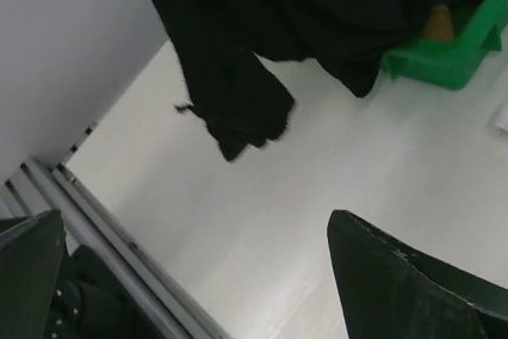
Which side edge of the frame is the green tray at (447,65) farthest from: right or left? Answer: left
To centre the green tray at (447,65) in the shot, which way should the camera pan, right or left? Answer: right
